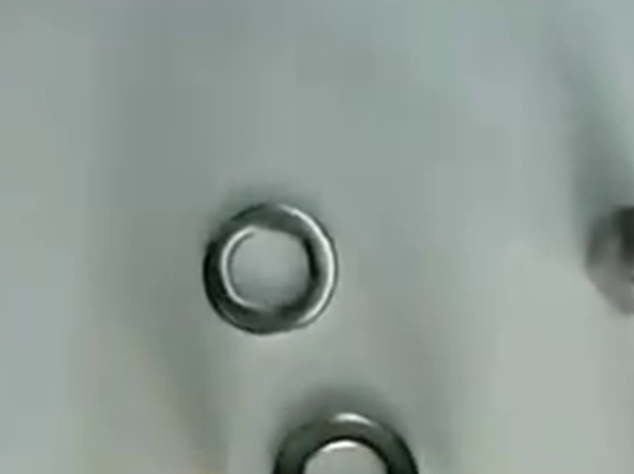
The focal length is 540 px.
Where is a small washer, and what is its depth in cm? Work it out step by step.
Position in the image: (285, 221)
Opposite edges: (204, 268), (336, 268)
Span in pixels = 336 - 204 = 132 px
Actual span ≈ 3.5 cm
Depth = focal length · actual span / span in pixels = 540 · 3.5 / 132 = 14.3 cm
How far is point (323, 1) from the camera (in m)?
0.170
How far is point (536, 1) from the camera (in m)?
0.170
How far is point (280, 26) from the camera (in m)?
0.166
